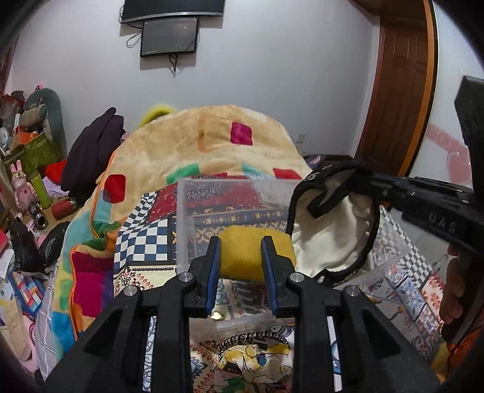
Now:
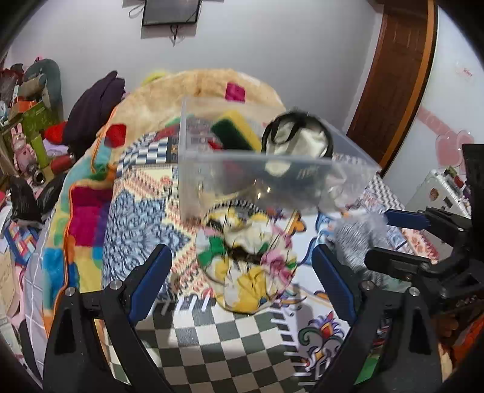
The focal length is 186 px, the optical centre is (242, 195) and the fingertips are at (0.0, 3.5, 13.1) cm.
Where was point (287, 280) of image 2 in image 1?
out of view
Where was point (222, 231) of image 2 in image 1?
[241, 374]
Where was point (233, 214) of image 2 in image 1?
[251, 356]
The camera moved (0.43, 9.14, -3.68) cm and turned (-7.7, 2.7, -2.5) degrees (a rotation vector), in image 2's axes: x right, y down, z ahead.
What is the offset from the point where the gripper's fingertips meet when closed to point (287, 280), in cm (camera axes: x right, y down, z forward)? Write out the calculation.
Match in image 1: out of view, so can't triangulate
Depth by eye ≈ 13.0 cm
Right of the camera ≈ 3.5 cm
Down from the camera ≈ 6.5 cm
From the fingertips = (right, down, depth) - fingertips = (3.5, 6.5, 13.0) - (0.0, 3.5, 13.1) = (3.5, 3.0, -0.1) cm
Would the fingertips close on that exact spot? no
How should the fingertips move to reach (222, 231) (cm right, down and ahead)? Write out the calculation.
Match in image 1: (241, 374)
Lens distortion: too large to triangulate
Depth by eye ≈ 14.3 cm
Right of the camera = (x - centre x) · depth / focal length = (222 - 242) · 14.3 / 186 = -1.5 cm
Down from the camera = (y - centre y) · depth / focal length = (231 - 195) · 14.3 / 186 = 2.8 cm
From the fingertips = (right, down, depth) - fingertips = (-1.5, 2.8, 14.3) - (0.0, 3.5, 13.1) = (-1.5, -0.7, 1.2) cm
Would the fingertips close on that exact spot? maybe
